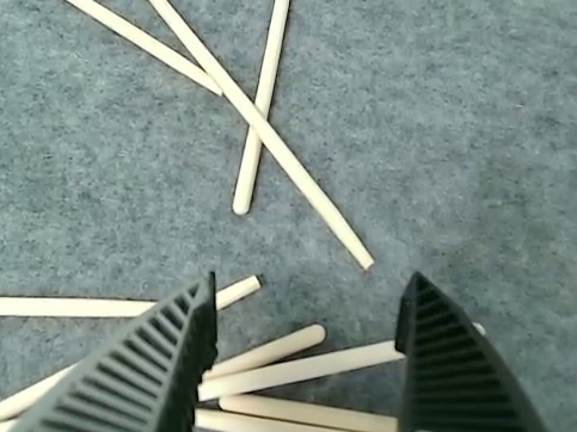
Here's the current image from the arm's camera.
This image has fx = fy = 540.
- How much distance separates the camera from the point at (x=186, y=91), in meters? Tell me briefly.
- The camera sees the point at (x=186, y=91) at a depth of 0.195 meters.
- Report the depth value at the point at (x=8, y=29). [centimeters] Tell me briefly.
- The point at (x=8, y=29) appears at a camera distance of 19.9 centimeters.
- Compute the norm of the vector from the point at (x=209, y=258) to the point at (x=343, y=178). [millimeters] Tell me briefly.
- The estimated distance from the point at (x=343, y=178) to the point at (x=209, y=258) is 54 millimeters.
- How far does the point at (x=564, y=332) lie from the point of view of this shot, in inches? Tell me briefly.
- Relative to the camera, the point at (x=564, y=332) sits at a depth of 6.9 inches.
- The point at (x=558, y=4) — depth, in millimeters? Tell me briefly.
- The point at (x=558, y=4) is at a depth of 220 millimeters.
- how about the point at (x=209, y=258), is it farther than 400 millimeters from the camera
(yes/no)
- No.
